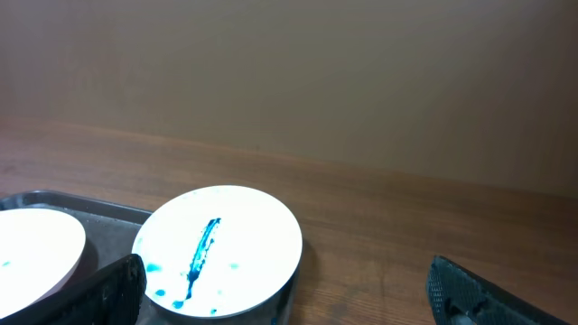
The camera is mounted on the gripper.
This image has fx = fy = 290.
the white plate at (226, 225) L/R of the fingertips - Left.
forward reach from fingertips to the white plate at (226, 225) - 0.236 m.
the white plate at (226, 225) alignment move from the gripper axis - Left by 0.079 m / down by 0.160 m.
